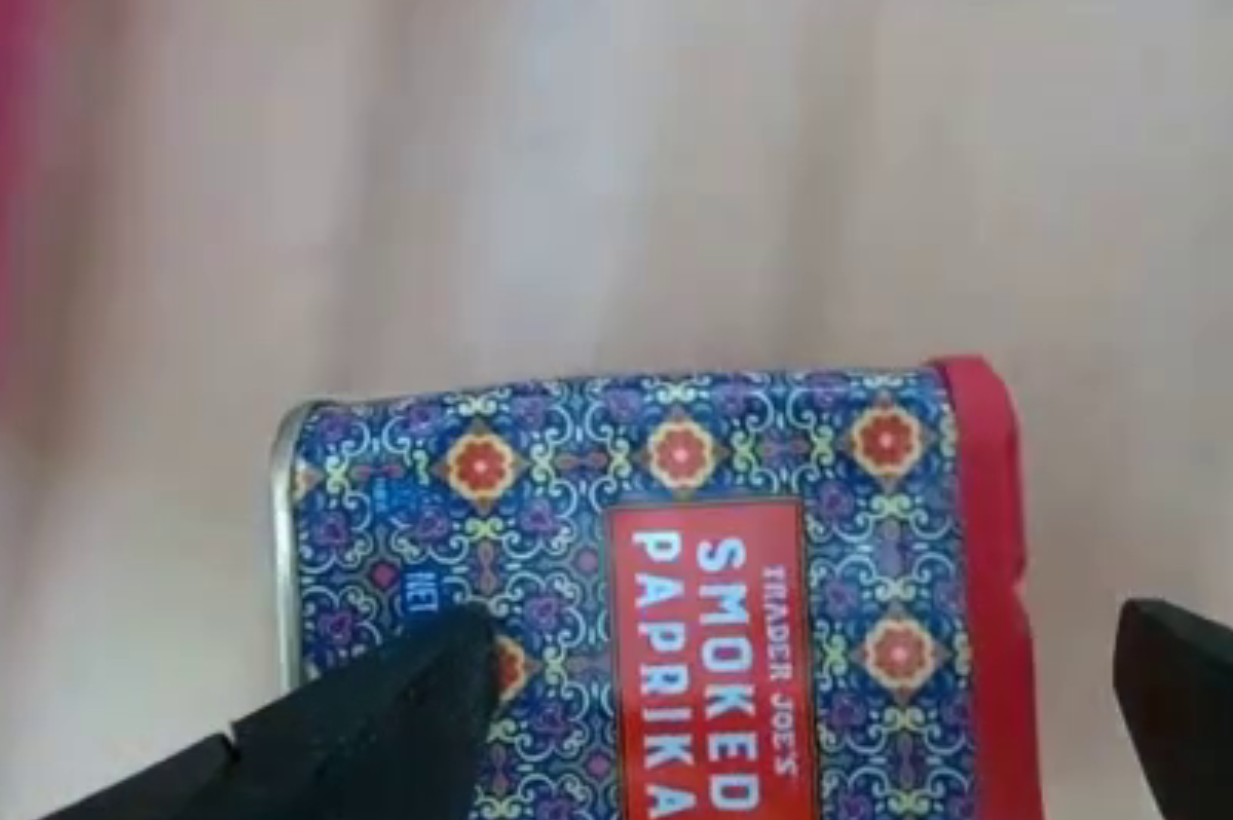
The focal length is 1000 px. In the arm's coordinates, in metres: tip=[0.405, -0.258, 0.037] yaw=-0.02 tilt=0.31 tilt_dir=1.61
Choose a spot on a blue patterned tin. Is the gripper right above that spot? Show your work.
Blue patterned tin: pixel (670, 639)
Where the gripper would land: (797, 638)
Error right in the image: about -0.014 m
Error up in the image: about 0.001 m
Image right, in the arm's axes = (cos(yaw), sin(yaw)) = (cos(-0.02), sin(-0.02)) = (1.000, -0.020)
Image up, in the arm's axes = (-sin(yaw), cos(yaw)) = (0.020, 1.000)
Move = error right * image right + error up * image up = -0.014 * (1.000, -0.020) + 0.001 * (0.020, 1.000) = (-0.014, 0.001) m
Goal = tip + move = (0.405, -0.258) + (-0.014, 0.001) = (0.391, -0.257) m
Length of the move = sqrt((-0.014)^2 + 0.001^2) = 0.014 m
Lined up (within 0.02 m)? 0.014 < 0.02, so yes
